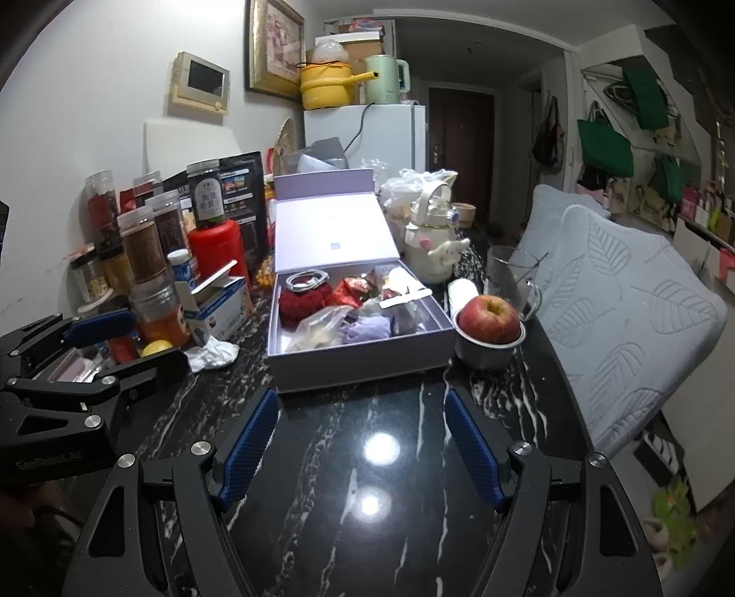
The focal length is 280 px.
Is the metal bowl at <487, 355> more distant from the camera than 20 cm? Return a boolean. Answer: true
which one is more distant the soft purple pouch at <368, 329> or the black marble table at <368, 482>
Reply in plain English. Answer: In terms of distance to the camera, between the soft purple pouch at <368, 329> and the black marble table at <368, 482> the larger belongs to the soft purple pouch.
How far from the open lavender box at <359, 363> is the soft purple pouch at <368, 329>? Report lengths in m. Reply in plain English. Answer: The soft purple pouch at <368, 329> and the open lavender box at <359, 363> sit about 0.047 m from each other.
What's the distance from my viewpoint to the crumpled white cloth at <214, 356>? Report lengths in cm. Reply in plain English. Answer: The crumpled white cloth at <214, 356> lies at roughly 34.8 cm from the camera.
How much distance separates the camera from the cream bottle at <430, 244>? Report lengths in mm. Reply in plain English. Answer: The cream bottle at <430, 244> appears at a camera distance of 474 mm.
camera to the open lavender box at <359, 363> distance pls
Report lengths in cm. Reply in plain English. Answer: Seen from the camera, the open lavender box at <359, 363> lies at a depth of 31.6 cm.
